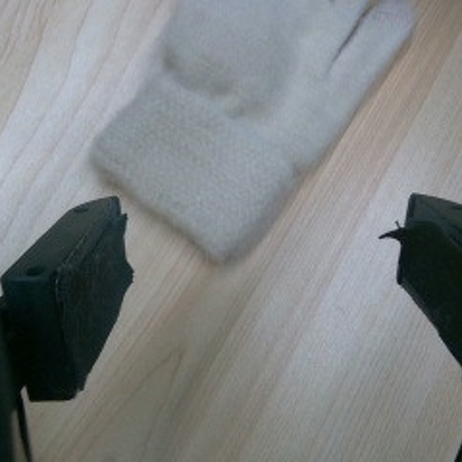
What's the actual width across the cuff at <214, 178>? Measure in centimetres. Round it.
5 centimetres

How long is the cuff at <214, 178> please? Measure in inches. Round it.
3 inches

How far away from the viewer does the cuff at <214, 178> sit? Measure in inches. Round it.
7 inches

